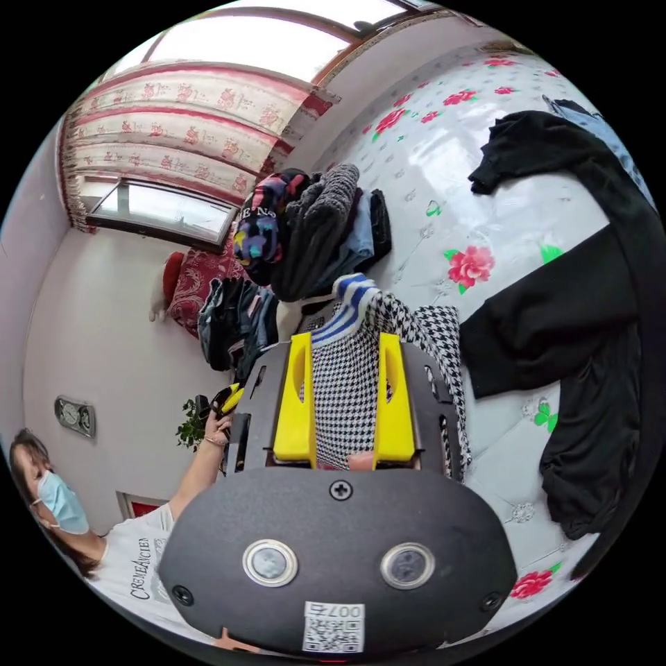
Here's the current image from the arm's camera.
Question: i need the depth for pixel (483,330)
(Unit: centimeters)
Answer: 20.9cm

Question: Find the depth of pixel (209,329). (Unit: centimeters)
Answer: 59.5cm

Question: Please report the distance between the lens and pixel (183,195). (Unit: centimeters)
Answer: 104.7cm

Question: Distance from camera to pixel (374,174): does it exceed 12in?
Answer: yes

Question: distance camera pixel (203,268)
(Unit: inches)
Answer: 45.9in

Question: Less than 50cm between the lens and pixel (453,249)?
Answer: yes

